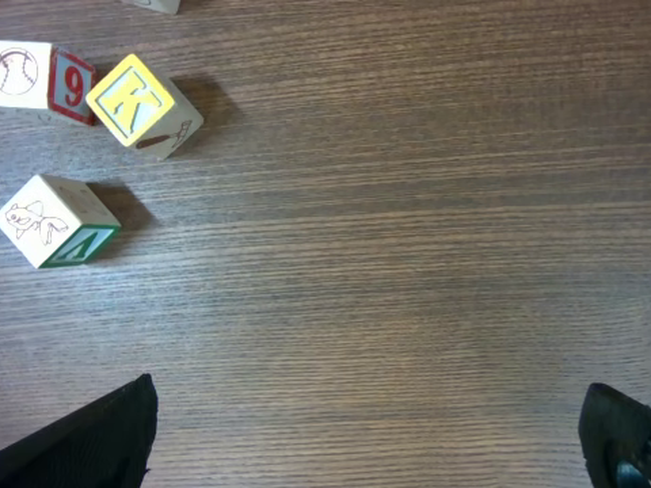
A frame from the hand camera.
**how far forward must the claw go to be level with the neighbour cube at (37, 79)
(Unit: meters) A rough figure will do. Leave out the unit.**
0.13

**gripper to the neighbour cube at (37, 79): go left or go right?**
left

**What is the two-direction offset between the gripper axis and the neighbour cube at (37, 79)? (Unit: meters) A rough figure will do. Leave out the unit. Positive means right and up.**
-0.15, 0.06

